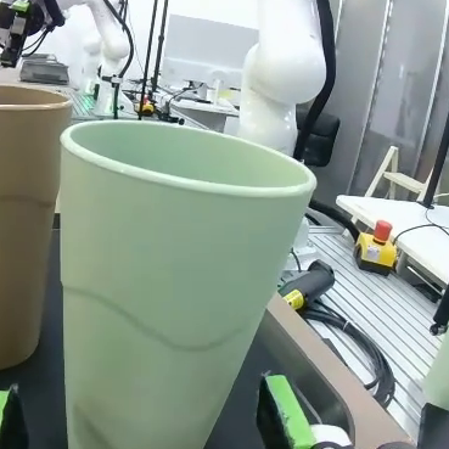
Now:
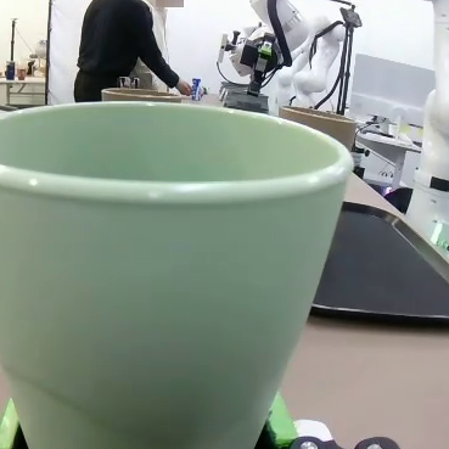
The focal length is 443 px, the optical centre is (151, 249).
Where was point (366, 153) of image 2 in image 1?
[181, 122]
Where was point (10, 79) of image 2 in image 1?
out of view
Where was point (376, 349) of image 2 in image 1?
out of view
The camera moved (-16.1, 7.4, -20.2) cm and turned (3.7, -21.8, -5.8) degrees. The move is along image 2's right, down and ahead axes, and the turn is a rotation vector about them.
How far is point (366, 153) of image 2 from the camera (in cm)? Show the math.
Same point in image 1: (181, 122)
Lens distortion: too large to triangulate
Depth ~ 210.8 cm
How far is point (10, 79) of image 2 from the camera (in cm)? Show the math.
Same point in image 1: out of view, so can't triangulate
Depth ~ 310.3 cm
